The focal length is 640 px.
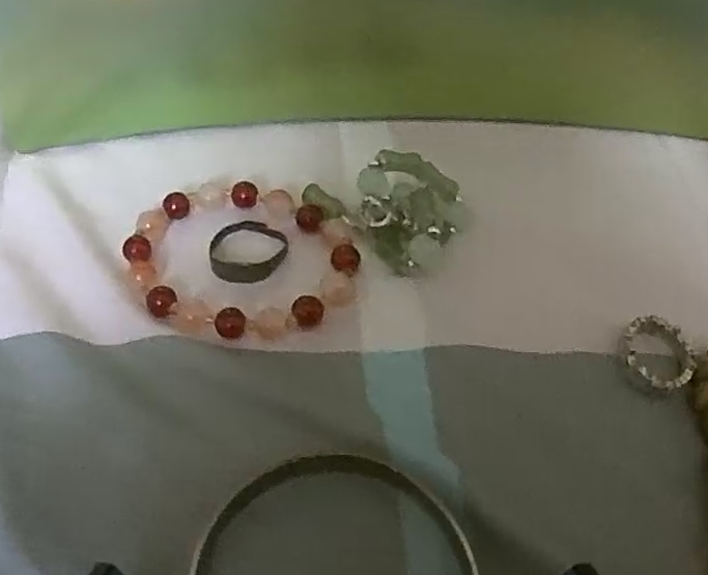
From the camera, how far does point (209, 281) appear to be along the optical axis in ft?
0.531

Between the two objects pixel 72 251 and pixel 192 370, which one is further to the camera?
pixel 72 251

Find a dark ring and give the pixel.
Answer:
(247, 252)

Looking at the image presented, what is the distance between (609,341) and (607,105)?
9.1 cm

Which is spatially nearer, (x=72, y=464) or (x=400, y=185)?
(x=72, y=464)

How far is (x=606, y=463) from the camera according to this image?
13.5 cm

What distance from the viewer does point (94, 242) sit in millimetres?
171

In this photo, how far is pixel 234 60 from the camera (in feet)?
0.590

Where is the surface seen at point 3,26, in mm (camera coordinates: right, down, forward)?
(-100, -81, 156)

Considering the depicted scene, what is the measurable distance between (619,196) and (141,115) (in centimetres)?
15.1

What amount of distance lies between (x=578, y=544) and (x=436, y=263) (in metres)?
0.080

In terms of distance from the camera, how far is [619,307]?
0.162 m

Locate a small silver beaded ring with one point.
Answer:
(656, 355)

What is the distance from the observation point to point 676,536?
0.409 feet

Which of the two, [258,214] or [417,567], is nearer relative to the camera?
[417,567]

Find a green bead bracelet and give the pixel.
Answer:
(413,221)

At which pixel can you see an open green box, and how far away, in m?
(381, 22), 0.173 m

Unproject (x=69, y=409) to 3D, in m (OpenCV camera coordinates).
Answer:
(-0.068, 0.027, 0.139)

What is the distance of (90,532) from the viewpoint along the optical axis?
0.400 feet

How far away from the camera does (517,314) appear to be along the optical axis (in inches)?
6.28

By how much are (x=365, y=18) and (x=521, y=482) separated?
131 mm
